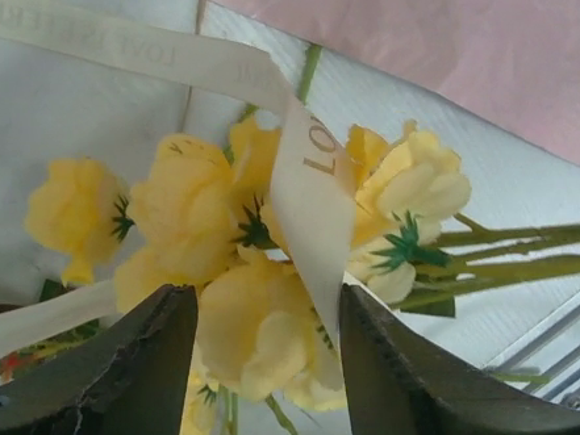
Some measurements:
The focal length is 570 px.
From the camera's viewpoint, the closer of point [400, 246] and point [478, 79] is point [400, 246].
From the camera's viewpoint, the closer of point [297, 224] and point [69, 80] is point [297, 224].
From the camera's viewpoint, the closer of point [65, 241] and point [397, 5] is point [65, 241].
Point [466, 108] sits 331 mm from the camera.
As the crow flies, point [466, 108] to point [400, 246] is 199 mm.
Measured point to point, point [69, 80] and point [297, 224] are 203 mm apart.
